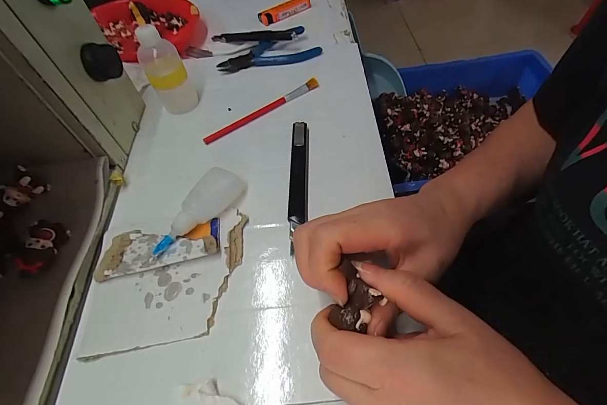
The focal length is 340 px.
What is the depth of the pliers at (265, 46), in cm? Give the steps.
Edges: (216, 65), (322, 50)
Actual span parallel to the image plane ~ 13.5 cm
Span in pixels = sqrt((322 - 216)**2 + (65 - 50)**2) = 107 px
Distance from the camera = focal length * actual span / span in pixels = 340 * 13.5 / 107 = 42.9 cm
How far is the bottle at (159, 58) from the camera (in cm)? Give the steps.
Edges: (129, 2), (188, 112)
Actual span parallel to the image plane ~ 12.9 cm
Span in pixels = sqrt((188 - 129)**2 + (112 - 2)**2) = 125 px
Distance from the camera = focal length * actual span / span in pixels = 340 * 12.9 / 125 = 35.1 cm
